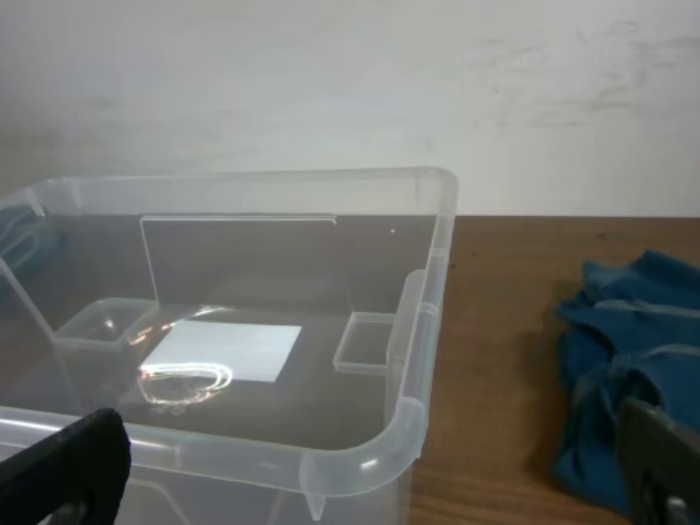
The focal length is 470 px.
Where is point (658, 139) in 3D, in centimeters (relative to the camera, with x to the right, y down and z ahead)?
(34.3, -13.7, 51.9)

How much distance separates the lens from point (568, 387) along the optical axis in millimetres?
296

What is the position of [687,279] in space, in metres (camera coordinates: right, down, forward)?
(0.247, 0.012, 0.342)

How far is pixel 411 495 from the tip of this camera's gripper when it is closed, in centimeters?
20.7

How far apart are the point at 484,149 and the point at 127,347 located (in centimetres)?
44.8

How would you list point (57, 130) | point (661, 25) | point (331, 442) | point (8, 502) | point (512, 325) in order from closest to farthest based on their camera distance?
point (8, 502), point (331, 442), point (512, 325), point (661, 25), point (57, 130)

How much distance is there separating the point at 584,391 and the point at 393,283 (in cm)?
17.8

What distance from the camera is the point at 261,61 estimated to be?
58.9 centimetres

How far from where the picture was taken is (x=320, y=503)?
0.480ft

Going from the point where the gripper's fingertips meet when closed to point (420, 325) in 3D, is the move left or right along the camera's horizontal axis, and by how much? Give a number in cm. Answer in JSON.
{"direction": "right", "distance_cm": 2.9}

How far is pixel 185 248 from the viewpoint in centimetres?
45.0

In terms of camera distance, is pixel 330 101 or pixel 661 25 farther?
pixel 330 101

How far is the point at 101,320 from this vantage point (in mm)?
473

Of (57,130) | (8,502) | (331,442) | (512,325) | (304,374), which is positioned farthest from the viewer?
(57,130)

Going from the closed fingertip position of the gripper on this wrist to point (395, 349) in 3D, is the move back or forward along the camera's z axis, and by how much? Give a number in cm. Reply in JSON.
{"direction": "forward", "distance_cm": 10.2}

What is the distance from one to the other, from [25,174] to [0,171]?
5.0 cm

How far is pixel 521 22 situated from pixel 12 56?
27.16 inches

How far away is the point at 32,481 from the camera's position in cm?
6.9

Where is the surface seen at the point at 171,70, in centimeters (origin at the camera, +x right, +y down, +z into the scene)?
(-23.7, -25.4, 62.4)

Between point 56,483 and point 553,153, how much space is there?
583 mm

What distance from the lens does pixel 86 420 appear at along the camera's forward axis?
8.5cm

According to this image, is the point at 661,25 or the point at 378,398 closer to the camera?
the point at 378,398

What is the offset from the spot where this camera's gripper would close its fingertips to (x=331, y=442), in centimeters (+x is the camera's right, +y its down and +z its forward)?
(-1.2, 8.4, 21.5)

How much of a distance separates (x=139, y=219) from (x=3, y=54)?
455 mm

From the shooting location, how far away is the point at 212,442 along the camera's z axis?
0.496 feet

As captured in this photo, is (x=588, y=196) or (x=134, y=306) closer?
(x=134, y=306)

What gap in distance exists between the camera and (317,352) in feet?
1.293
